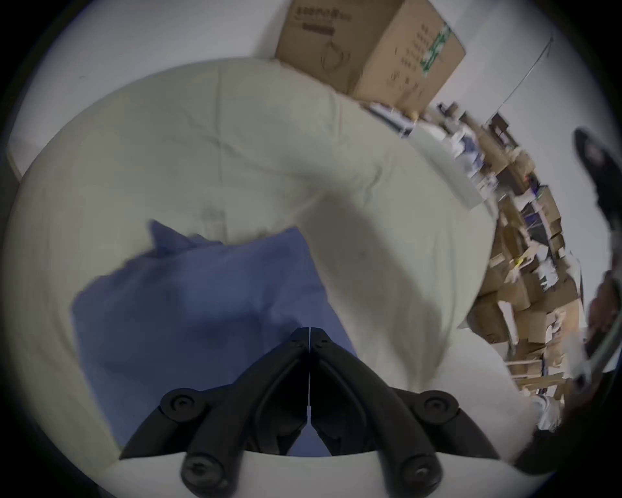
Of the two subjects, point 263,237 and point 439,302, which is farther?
point 439,302

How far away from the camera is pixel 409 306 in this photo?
0.620 ft

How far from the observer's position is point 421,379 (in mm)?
158

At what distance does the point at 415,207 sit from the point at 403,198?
0.085 feet

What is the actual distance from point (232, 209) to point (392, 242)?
0.189 meters

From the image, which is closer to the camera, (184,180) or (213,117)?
(184,180)

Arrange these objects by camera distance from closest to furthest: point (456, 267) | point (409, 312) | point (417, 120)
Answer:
point (409, 312) → point (456, 267) → point (417, 120)

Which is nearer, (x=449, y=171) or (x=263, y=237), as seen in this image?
(x=263, y=237)

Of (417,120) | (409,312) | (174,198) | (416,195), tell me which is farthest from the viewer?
(417,120)

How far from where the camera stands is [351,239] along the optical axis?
0.199 m

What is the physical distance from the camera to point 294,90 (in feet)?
1.134

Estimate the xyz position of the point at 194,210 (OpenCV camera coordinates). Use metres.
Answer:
(-0.115, -0.038, 0.156)

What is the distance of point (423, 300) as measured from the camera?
0.198m

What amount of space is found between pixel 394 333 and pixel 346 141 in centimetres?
30.5

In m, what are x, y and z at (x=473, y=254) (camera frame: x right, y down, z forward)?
(0.341, 0.010, 0.290)

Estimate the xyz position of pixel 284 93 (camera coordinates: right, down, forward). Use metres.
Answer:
(-0.062, -0.357, 0.320)

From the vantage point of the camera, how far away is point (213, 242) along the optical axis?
15.3 cm

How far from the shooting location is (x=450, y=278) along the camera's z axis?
23.2cm

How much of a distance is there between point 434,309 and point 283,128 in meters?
0.344

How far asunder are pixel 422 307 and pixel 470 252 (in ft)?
0.730

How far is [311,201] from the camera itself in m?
0.202

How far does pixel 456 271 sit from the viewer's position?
9.62 inches

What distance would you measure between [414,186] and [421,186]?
26 mm
